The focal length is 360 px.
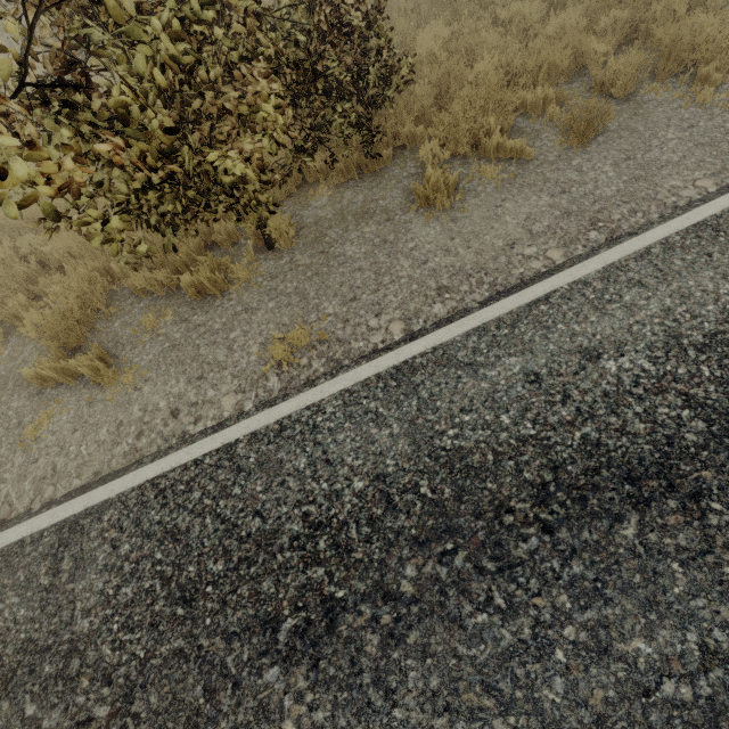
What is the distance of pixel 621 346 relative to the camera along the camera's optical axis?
321 cm

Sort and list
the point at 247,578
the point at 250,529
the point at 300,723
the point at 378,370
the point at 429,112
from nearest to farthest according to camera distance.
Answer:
1. the point at 300,723
2. the point at 247,578
3. the point at 250,529
4. the point at 378,370
5. the point at 429,112

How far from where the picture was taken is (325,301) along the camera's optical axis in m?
4.45

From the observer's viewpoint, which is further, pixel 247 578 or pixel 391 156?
pixel 391 156

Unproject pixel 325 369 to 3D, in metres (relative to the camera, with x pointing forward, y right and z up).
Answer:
(3.90, -0.42, -0.05)

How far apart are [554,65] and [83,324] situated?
25.4 feet

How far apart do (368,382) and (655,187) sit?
421 centimetres

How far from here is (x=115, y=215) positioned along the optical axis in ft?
8.09

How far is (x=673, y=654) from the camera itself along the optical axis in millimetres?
2137

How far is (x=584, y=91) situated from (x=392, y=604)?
291 inches

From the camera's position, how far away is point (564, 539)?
254cm

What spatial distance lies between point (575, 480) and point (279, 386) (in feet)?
9.27

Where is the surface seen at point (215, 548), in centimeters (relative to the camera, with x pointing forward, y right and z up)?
(300, -122, -151)

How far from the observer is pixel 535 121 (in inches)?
215

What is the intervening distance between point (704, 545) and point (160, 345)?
17.9 feet

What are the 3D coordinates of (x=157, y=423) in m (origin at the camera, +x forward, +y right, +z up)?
(3.99, -2.26, -0.64)

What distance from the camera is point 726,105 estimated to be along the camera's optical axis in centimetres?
475

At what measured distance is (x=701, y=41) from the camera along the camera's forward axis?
486cm

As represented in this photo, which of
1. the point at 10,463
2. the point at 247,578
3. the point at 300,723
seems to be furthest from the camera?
the point at 10,463

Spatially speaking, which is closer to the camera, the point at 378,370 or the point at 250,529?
the point at 250,529

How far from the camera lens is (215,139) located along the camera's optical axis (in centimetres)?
290

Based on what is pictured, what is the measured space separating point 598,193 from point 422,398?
3.56 m

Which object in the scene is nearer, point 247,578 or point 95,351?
point 247,578
